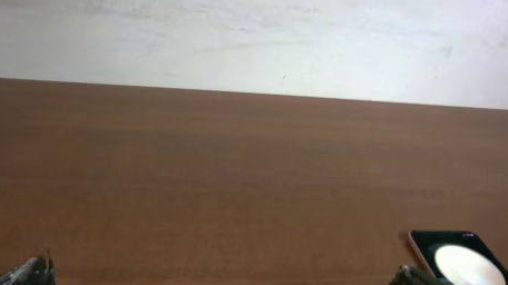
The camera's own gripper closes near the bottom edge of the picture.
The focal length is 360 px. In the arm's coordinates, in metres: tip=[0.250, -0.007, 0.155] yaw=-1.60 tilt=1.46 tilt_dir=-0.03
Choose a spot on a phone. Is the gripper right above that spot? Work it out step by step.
Phone: pixel (456, 255)
Spot straight below the gripper: below the image
Gap right in the image: about 0.219 m
Gap up in the image: about 0.169 m
Image right, in the arm's axes = (cos(yaw), sin(yaw)) = (cos(-1.60), sin(-1.60)) = (-0.029, -1.000)
Image up, in the arm's axes = (-sin(yaw), cos(yaw)) = (1.000, -0.029)
Move = gap right * image right + gap up * image up = 0.219 * (-0.029, -1.000) + 0.169 * (1.000, -0.029) = (0.163, -0.224) m
Goal = tip + move = (0.250, -0.007) + (0.163, -0.224) = (0.413, -0.231) m
Distance to move = sqrt(0.163^2 + (-0.224)^2) = 0.277 m
Lined up (within 0.02 m)? 0.277 >= 0.02, so no
